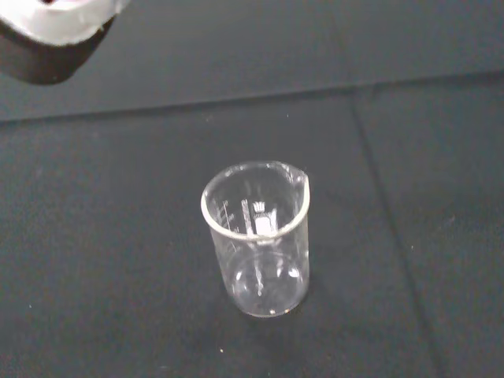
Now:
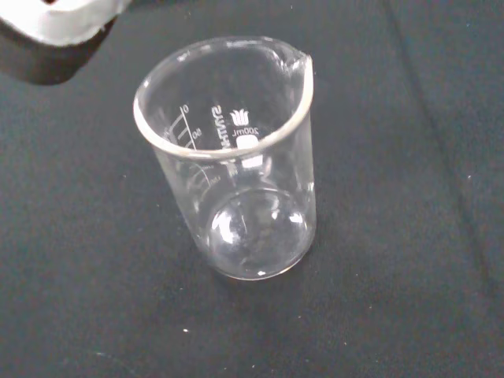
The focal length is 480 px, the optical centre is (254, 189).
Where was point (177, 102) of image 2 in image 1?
[222, 199]
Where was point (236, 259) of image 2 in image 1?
[253, 302]
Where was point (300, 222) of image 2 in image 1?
[298, 277]
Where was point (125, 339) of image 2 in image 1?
[180, 357]
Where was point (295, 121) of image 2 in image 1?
[299, 218]
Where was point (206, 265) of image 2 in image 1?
[233, 306]
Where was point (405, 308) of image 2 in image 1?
[368, 336]
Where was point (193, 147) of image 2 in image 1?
[228, 227]
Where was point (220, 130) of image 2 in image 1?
[245, 214]
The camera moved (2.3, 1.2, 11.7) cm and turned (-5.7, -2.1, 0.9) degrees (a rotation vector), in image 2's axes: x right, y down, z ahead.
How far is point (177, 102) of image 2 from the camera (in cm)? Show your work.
In image 1: (222, 199)
Lens distortion: small
Corrected for the turn = (222, 199) rotated by (5.7, 2.1, -0.9) degrees = (239, 152)
Shift in x = 239 - 177 = 62 px
Pixels from centre = 239 - 254 = -15 px
Depth = (focal length * move right - pixels from centre * move ahead) / shift = (480 * 2.3 - (-15) * 11.7) / 62 = (1104 - (-175.5)) / 62 = 1279.5 / 62 = 20.6 cm
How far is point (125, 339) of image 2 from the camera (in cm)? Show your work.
In image 1: (180, 357)
Lens distortion: small
Corrected for the turn = (180, 357) rotated by (5.7, 2.1, -0.9) degrees = (202, 305)
Shift in x = 202 - 125 = 77 px
Pixels from centre = 202 - 254 = -52 px
Depth = (focal length * move right - pixels from centre * move ahead) / shift = (480 * 2.3 - (-52) * 11.7) / 77 = (1104 - (-608.4)) / 77 = 1712.4 / 77 = 22.2 cm
